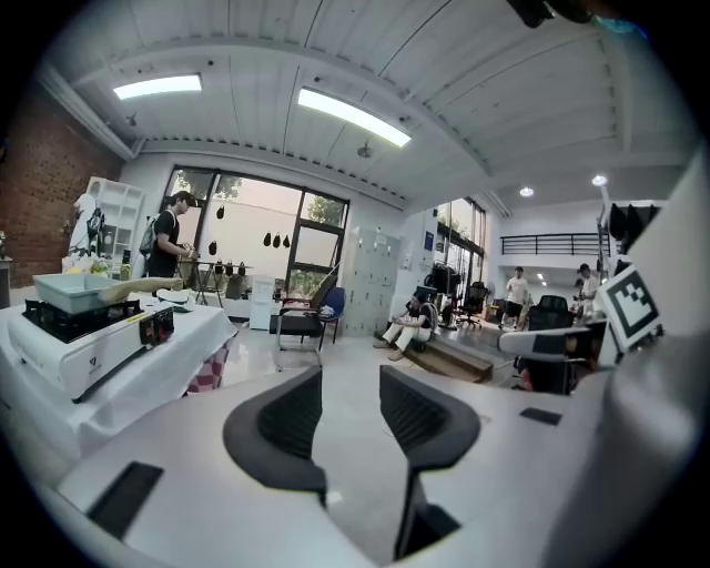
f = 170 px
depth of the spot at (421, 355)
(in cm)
Around 210.5 cm.
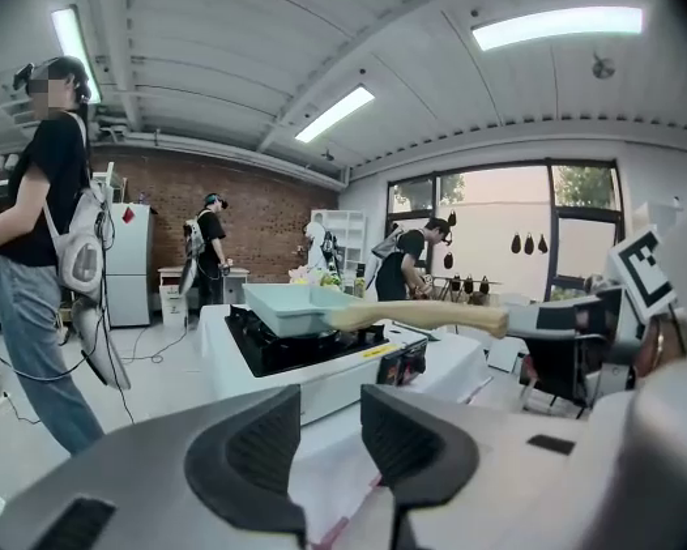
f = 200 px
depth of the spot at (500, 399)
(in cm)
Around 124.3 cm.
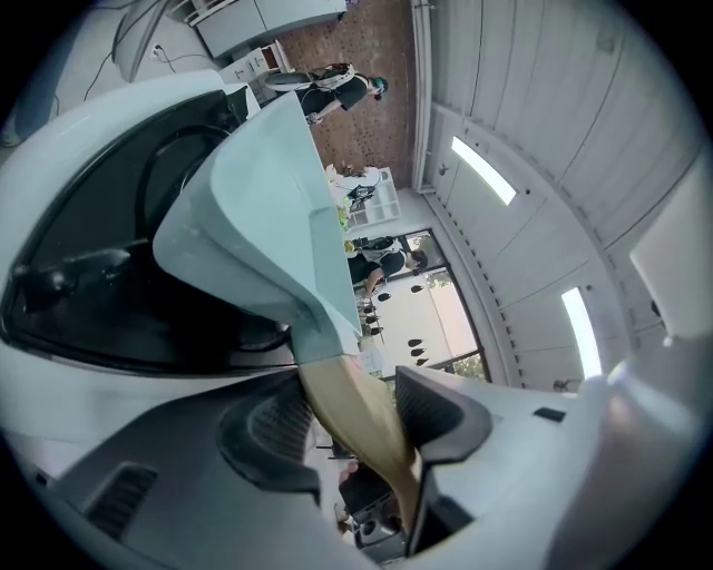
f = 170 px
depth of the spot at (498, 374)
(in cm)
Around 206.6 cm.
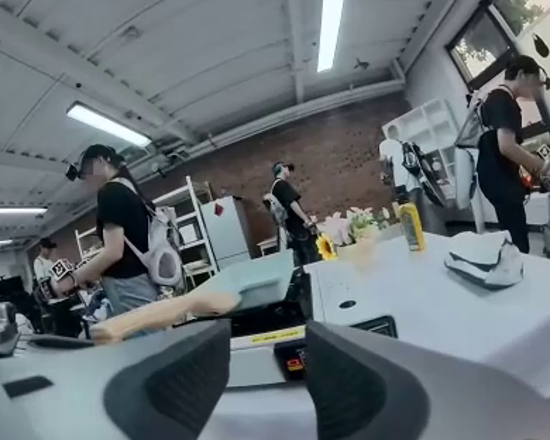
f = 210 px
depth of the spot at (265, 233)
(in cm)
Around 365.3 cm.
